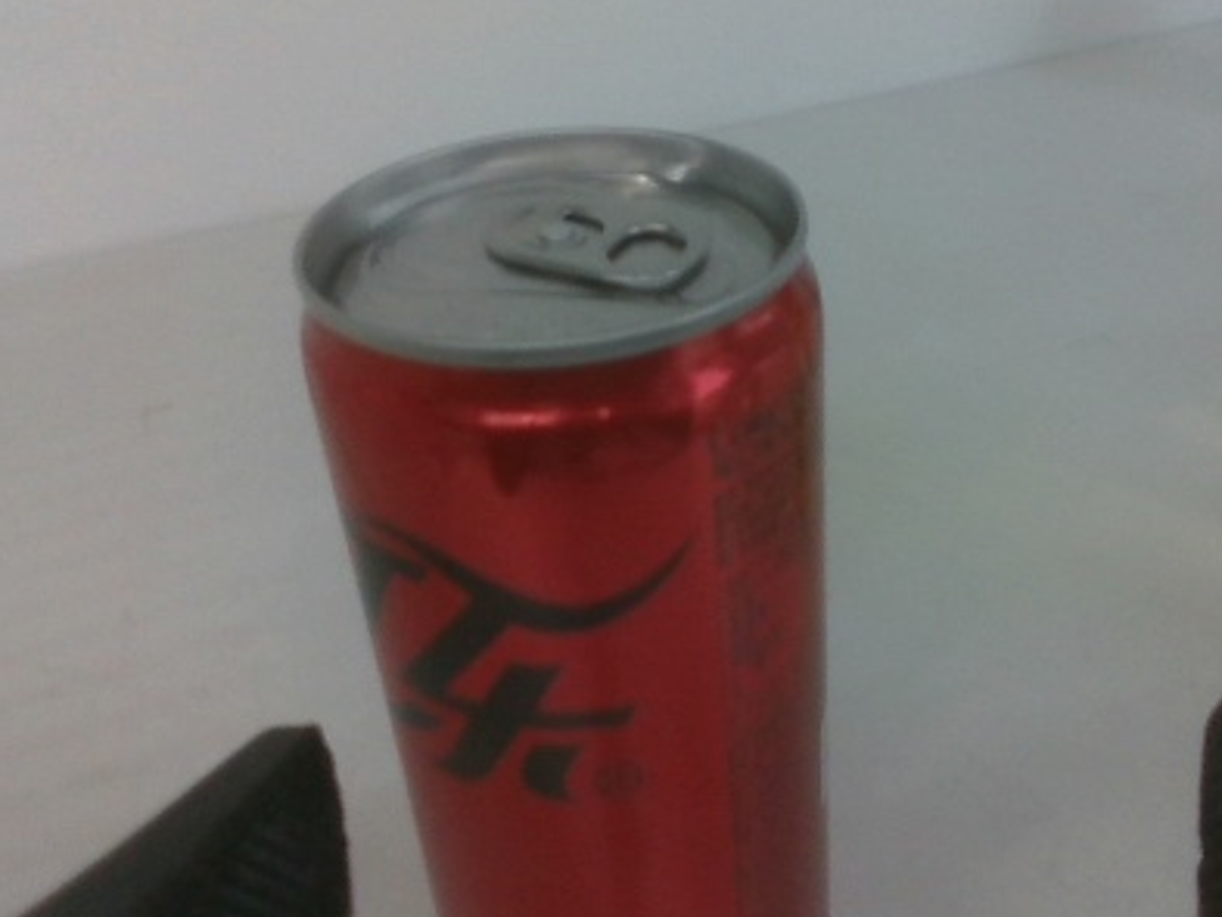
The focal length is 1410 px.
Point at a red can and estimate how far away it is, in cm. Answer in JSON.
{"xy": [570, 567], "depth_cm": 13.6}
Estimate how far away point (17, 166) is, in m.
0.49
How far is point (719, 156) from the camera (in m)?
0.18
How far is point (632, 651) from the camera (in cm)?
14.5
